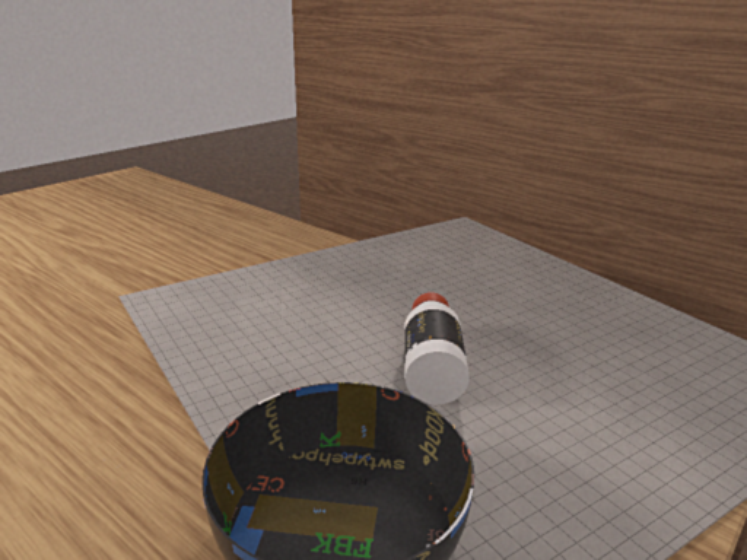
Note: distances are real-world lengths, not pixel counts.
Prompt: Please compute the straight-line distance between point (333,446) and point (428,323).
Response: 11cm

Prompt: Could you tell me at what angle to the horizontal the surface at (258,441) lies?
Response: 77 degrees

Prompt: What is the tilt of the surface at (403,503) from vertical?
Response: 90 degrees

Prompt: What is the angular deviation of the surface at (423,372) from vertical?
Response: 0 degrees

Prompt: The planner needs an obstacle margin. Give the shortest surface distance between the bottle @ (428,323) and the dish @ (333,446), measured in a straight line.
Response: 4cm

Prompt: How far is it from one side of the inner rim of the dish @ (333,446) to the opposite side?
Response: 13cm

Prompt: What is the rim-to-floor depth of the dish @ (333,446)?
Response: 4cm

